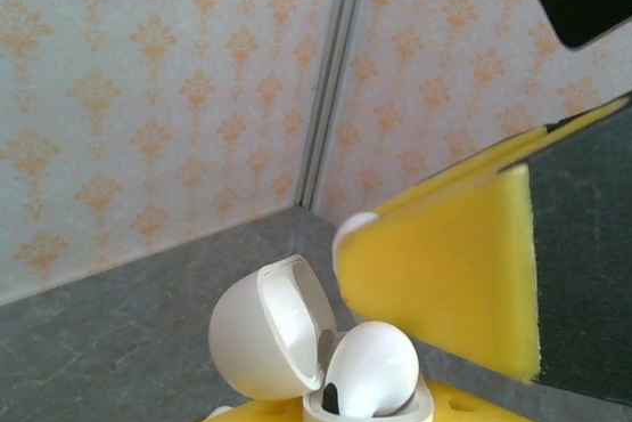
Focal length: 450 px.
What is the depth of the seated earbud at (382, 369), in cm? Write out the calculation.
Real size ≈ 1.5 cm
Edges: (328, 369), (418, 369)
Apparent size = 418 - 328 = 90 px
Distance from the camera = focal length × real size / apparent size = 450 × 1.5 / 90 = 7.5 cm
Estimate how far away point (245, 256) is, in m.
0.694
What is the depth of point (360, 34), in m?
0.776
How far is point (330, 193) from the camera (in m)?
0.914
